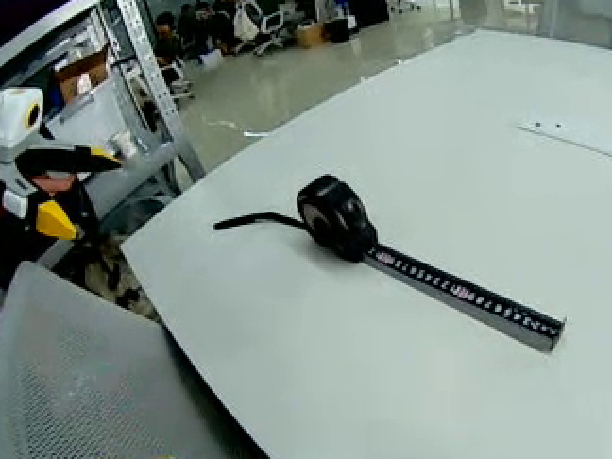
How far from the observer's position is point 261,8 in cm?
509.1

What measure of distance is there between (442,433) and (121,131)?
1.377m

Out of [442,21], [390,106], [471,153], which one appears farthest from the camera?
[442,21]

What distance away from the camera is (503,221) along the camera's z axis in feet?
1.369

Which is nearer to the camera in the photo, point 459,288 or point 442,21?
point 459,288

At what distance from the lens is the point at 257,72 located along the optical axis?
4.637 metres

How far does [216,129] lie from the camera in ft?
11.568

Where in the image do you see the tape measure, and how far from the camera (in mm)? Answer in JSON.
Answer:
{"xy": [339, 216], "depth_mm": 420}

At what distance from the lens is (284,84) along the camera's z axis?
3893 mm

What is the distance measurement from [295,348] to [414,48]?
13.074ft

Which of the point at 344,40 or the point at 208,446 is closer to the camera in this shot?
the point at 208,446

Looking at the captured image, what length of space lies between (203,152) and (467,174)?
9.828 ft

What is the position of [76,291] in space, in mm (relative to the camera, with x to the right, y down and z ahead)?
(-263, 58, 395)

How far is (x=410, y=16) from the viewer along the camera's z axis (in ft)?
16.056

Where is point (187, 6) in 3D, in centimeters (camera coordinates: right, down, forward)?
(-206.4, -351.4, 550.2)

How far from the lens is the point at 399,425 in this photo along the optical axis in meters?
0.285

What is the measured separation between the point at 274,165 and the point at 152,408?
0.473m

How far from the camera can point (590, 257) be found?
336 millimetres
